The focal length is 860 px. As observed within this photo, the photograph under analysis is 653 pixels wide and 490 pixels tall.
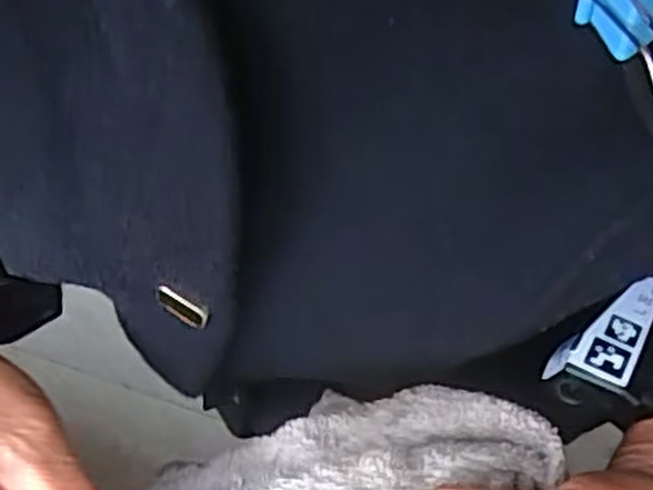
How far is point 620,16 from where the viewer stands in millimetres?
169

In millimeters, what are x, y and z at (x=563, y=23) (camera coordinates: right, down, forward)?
(51, -47, 184)

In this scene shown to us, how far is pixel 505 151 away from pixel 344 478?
0.113m

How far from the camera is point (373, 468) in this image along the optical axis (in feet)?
0.859

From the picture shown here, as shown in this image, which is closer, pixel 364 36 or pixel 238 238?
pixel 364 36

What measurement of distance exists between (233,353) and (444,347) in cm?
7.3

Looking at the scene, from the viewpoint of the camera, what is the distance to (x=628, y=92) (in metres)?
0.192

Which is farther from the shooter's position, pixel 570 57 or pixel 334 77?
pixel 334 77

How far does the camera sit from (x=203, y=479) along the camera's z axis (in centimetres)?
31.9

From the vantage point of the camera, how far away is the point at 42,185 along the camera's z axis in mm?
264

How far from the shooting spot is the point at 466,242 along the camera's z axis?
0.791 feet

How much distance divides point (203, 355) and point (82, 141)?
8.6 centimetres

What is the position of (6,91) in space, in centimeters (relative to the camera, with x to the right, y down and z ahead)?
(-9.0, -4.3, 25.0)

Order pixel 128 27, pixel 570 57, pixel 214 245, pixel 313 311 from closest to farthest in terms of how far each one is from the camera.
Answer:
pixel 570 57, pixel 128 27, pixel 214 245, pixel 313 311

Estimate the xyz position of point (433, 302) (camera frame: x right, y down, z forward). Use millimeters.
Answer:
(33, 18, 258)

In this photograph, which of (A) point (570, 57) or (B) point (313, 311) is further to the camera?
(B) point (313, 311)

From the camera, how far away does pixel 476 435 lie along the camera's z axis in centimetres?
28.3

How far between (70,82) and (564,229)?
0.471 ft

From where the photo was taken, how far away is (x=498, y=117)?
0.695 ft

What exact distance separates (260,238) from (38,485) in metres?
0.109

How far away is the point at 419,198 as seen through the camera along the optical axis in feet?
0.779

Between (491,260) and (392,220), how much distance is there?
1.20 inches

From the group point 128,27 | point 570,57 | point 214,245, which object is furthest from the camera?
point 214,245
